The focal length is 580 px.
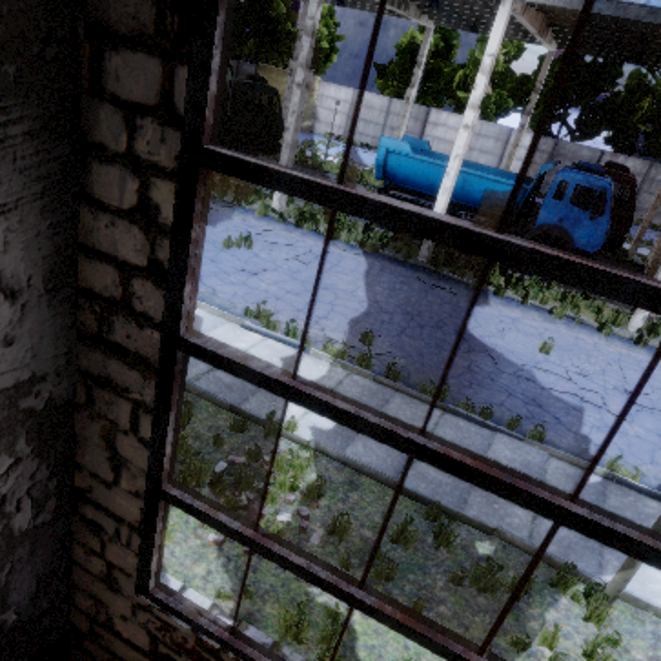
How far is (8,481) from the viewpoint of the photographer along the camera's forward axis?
321 cm

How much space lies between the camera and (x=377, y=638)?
6.20 metres

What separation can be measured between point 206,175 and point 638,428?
12.5 m

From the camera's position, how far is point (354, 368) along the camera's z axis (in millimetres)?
11959

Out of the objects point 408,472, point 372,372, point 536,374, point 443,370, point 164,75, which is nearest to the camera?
point 164,75

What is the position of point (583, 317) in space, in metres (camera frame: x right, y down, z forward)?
(7.85, -0.25, 19.34)

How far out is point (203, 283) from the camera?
47.7 feet

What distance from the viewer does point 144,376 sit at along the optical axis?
3.24 m

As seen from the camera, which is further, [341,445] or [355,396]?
[355,396]

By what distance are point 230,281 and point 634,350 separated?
1162 centimetres

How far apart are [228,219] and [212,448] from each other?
1317cm

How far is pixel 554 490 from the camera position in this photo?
260 cm

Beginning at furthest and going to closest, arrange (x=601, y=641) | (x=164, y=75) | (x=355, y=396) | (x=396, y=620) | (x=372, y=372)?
(x=372, y=372) > (x=355, y=396) > (x=601, y=641) > (x=396, y=620) > (x=164, y=75)

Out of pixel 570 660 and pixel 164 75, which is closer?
pixel 164 75

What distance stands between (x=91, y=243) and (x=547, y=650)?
22.0ft

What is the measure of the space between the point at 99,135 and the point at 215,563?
17.2 feet

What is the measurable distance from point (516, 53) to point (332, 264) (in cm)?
3565

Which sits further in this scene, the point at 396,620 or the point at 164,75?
the point at 396,620

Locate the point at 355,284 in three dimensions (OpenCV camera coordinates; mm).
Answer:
(645, -1197, 17131)

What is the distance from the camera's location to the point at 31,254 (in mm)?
2878

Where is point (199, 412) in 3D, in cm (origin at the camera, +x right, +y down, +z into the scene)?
(-219, 139, 936)

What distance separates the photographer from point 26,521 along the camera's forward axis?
3.48m

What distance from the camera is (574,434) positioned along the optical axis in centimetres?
1187
